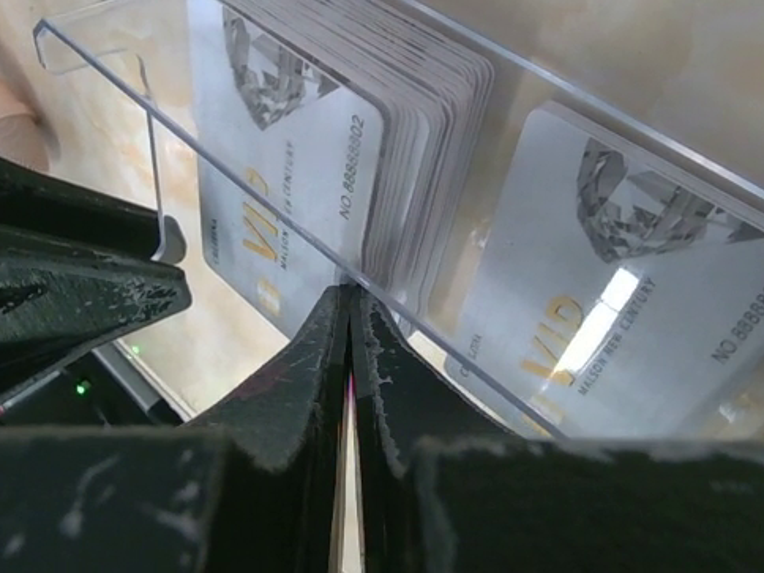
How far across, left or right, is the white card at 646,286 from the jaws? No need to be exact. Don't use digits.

Right by five centimetres

